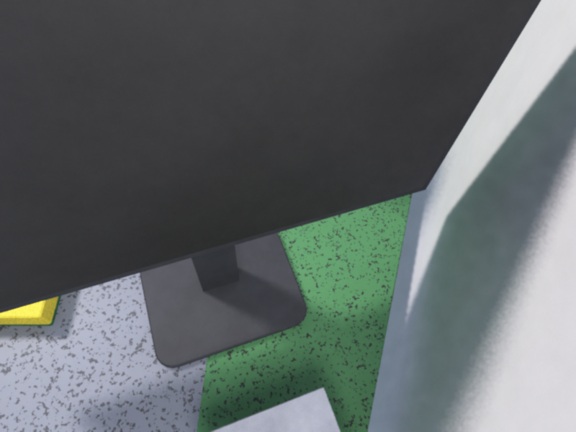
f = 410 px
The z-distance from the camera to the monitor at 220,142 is 33.0 cm.
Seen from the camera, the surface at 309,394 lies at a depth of 45.9 cm.
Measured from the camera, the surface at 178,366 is 55.1 cm away.
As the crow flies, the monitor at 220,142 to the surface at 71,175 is 11.3 cm.
